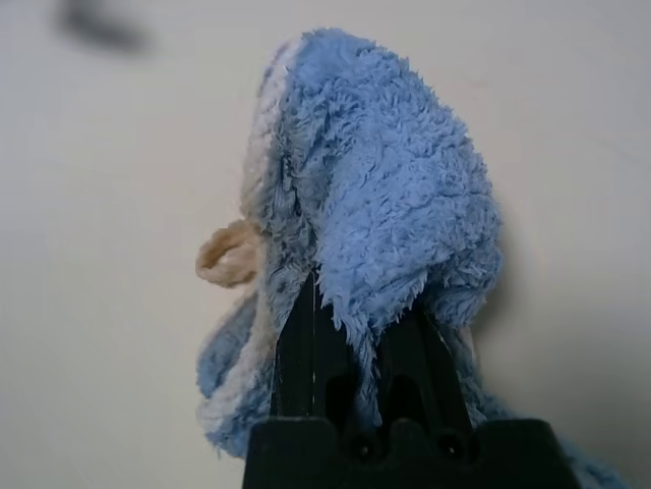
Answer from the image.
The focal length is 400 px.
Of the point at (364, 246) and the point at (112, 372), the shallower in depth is the point at (364, 246).
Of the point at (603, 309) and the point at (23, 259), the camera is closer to the point at (603, 309).
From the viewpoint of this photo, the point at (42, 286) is 0.171 metres away.
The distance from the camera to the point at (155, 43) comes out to 0.212 metres.
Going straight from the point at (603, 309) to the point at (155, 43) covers 0.233 metres.
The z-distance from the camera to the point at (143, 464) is 0.133 metres.
